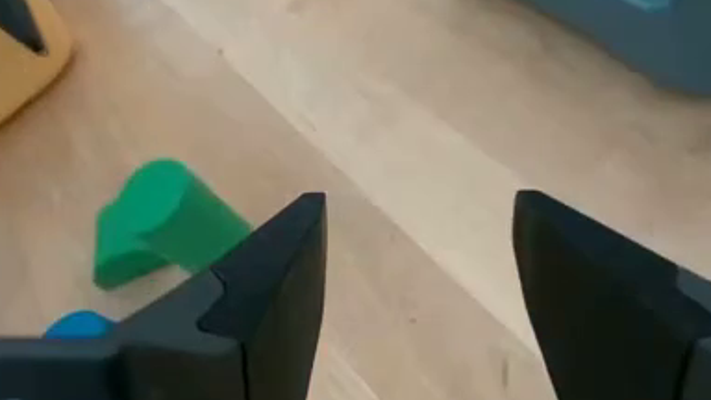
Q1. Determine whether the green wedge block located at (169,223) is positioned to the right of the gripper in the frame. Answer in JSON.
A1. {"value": false}

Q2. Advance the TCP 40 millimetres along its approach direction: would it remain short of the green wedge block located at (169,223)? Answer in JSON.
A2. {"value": true}

